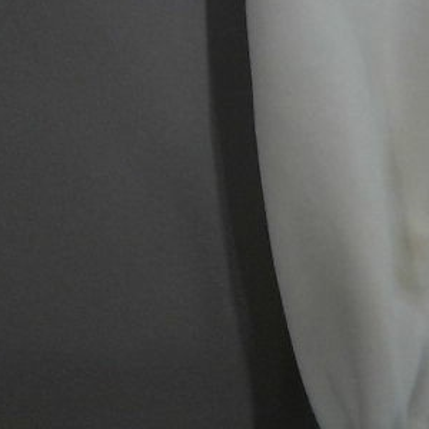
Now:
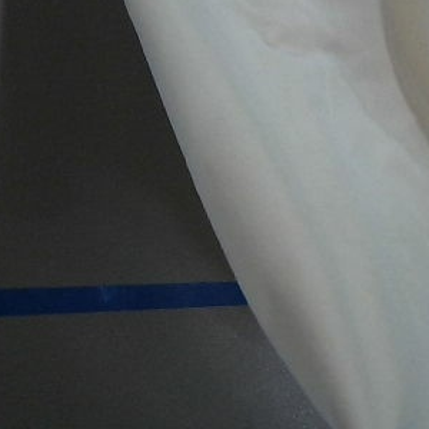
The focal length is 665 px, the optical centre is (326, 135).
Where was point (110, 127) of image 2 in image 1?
out of view
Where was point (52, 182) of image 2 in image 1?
out of view
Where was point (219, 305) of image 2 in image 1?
out of view
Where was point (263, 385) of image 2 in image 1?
out of view
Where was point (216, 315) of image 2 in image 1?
out of view
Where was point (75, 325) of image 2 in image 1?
out of view
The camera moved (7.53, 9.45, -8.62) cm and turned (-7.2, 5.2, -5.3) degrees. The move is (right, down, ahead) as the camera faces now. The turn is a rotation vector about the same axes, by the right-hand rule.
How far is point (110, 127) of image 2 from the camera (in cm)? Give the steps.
Match in image 1: out of view, so can't triangulate
Depth by eye ≈ 25.6 cm
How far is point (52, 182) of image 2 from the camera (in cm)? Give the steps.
Match in image 1: out of view, so can't triangulate
Depth by eye ≈ 24.7 cm
